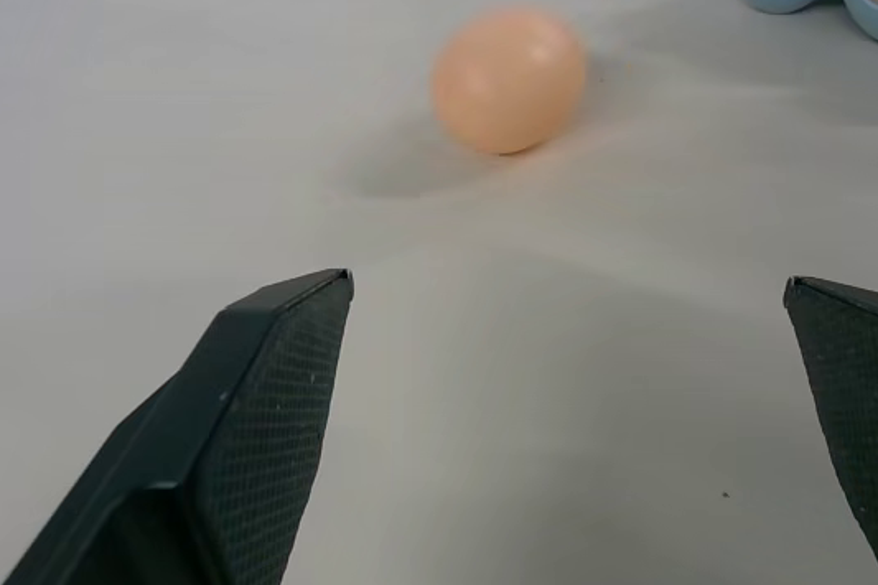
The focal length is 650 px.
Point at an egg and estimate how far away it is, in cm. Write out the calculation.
Location: (511, 79)
Endpoints: (432, 80), (585, 80)
Apparent size = 585 − 432 = 153 px
True size ≈ 4.6 cm
Distance = focal length × true size / apparent size = 650 × 4.6 / 153 = 19.5 cm
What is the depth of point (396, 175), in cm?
20.5
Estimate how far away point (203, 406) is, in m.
0.062
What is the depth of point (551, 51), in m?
0.184
